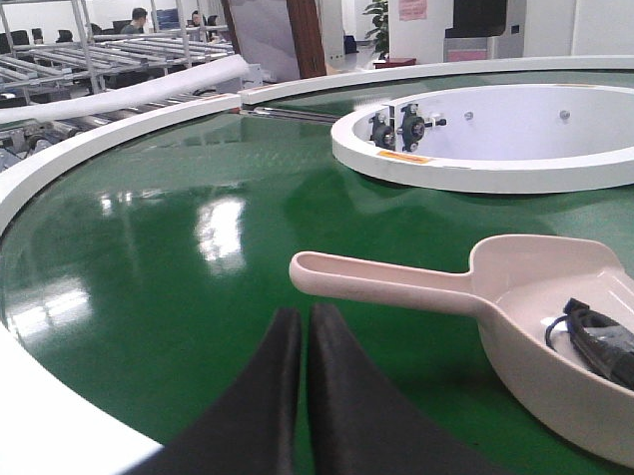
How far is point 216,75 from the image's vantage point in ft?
5.918

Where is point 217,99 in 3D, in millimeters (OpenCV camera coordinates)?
(-280, -387, 1359)

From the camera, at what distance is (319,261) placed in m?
0.318

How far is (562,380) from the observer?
0.272 meters

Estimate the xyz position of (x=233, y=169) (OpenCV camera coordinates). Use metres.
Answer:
(-0.145, -0.118, 0.842)

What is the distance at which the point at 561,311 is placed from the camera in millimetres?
410

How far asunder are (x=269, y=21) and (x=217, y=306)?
1.856 metres

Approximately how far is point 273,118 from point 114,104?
0.794 meters

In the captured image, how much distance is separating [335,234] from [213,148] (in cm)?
51.2

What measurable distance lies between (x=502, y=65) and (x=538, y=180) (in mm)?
1174

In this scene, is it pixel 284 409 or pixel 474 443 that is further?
pixel 474 443

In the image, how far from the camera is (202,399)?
343 millimetres

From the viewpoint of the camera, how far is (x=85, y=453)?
0.841 feet

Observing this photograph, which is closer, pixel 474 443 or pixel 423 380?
pixel 474 443

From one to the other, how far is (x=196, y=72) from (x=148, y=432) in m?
1.702

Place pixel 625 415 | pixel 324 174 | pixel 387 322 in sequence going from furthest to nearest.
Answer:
pixel 324 174, pixel 387 322, pixel 625 415

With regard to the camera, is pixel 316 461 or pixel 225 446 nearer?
pixel 225 446

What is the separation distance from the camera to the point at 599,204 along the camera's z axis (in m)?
0.578

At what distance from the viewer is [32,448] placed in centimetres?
26.1

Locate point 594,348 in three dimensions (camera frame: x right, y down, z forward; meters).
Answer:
(0.185, 0.074, 0.340)

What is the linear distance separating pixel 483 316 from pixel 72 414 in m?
0.249

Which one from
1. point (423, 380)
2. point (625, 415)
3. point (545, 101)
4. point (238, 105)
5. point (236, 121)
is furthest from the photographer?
point (238, 105)

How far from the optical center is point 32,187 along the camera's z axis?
2.540 ft
